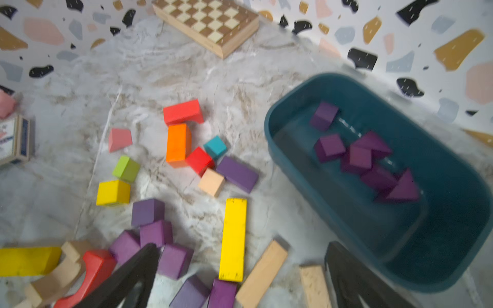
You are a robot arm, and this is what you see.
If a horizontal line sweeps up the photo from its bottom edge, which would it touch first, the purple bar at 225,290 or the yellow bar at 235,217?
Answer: the purple bar
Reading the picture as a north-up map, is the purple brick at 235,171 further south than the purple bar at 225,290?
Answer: no
